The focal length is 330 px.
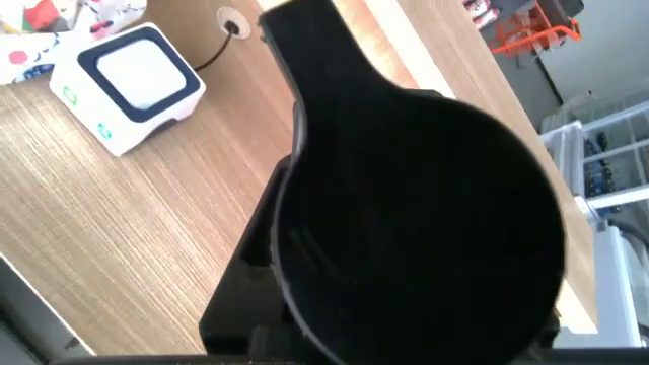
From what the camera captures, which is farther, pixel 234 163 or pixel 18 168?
pixel 234 163

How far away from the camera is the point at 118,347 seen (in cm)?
30.4

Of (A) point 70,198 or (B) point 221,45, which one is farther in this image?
(B) point 221,45

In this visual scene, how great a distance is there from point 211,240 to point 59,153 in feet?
0.568

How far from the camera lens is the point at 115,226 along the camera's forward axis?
0.331 meters

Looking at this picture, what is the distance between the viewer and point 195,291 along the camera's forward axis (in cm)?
35.7

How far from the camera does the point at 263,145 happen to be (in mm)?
465

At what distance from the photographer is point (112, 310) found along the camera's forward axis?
30.9 centimetres

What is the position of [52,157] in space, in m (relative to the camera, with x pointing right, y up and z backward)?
(-0.261, 0.022, -0.317)

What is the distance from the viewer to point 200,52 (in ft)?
1.467

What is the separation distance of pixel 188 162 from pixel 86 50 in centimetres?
14.6

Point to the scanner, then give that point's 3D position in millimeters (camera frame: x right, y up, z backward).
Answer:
[132, 81], at (-188, 98, -325)

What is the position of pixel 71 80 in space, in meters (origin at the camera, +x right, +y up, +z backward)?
(-0.237, 0.095, -0.309)

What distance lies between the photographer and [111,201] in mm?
335

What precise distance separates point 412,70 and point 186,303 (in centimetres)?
37.4

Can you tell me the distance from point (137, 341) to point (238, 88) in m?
0.330

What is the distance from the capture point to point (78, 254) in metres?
0.307
